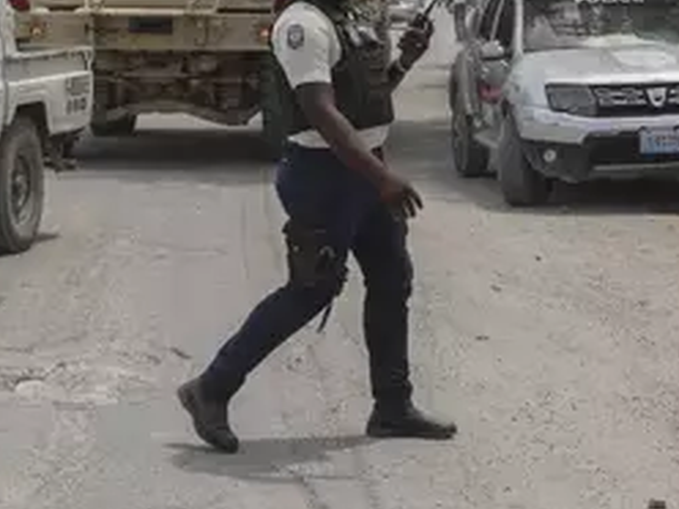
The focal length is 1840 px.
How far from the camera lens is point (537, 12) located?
14.7 metres

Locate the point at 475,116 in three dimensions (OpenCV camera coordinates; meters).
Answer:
(1.13, -1.16, 15.44)

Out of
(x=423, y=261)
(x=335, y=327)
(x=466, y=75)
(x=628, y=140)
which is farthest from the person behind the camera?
(x=466, y=75)

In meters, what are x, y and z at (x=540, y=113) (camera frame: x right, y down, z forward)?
(1.45, -1.02, 13.32)

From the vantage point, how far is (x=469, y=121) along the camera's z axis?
15760 mm

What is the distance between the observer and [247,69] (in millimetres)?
16106

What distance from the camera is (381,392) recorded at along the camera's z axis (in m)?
6.67

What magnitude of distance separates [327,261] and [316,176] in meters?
0.29

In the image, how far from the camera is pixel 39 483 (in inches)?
237

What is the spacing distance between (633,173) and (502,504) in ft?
25.2

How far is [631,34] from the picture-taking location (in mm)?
14360

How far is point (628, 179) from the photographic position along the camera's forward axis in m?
14.4

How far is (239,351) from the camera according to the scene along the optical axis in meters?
6.41

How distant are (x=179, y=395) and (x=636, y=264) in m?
5.10

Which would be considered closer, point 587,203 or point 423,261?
point 423,261

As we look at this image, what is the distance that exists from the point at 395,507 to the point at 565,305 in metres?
3.95

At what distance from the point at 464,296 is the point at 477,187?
5695 millimetres

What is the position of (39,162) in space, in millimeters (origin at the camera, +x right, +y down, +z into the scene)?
(-1854, -566, 11297)

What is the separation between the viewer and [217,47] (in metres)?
15.8

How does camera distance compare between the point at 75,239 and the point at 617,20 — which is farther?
the point at 617,20

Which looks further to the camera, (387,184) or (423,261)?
(423,261)

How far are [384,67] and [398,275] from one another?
2.46 ft

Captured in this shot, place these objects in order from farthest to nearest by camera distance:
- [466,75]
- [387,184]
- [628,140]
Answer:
[466,75], [628,140], [387,184]
